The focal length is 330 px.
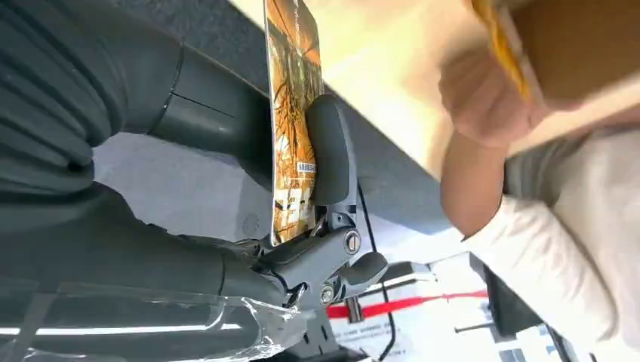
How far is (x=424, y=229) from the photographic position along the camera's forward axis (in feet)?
12.097

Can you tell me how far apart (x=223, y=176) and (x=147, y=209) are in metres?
0.588

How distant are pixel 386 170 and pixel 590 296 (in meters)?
1.721

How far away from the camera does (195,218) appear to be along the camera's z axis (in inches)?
90.54

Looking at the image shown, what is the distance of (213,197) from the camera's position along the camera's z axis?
2088mm

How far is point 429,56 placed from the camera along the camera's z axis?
296mm

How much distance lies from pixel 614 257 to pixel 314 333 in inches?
31.72

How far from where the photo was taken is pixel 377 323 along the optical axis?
16.025ft

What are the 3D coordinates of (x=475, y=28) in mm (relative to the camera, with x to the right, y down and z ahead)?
(134, -134, 279)

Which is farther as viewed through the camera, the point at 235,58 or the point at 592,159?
the point at 235,58

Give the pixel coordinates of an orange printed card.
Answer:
[290,121]

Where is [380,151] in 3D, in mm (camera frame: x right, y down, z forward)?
(357, -187, 1947)

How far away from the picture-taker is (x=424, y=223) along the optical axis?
3.443 m

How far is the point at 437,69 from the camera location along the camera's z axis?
31.4 cm

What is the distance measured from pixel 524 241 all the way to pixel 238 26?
41.09 inches

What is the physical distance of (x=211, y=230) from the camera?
2545 mm

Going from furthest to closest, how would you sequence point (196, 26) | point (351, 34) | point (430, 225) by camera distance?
point (430, 225) → point (196, 26) → point (351, 34)

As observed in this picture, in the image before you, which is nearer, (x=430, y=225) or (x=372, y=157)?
(x=372, y=157)
